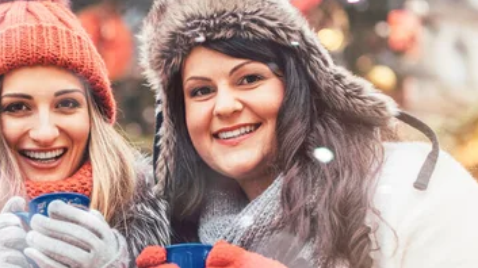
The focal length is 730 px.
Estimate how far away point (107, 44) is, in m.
3.041
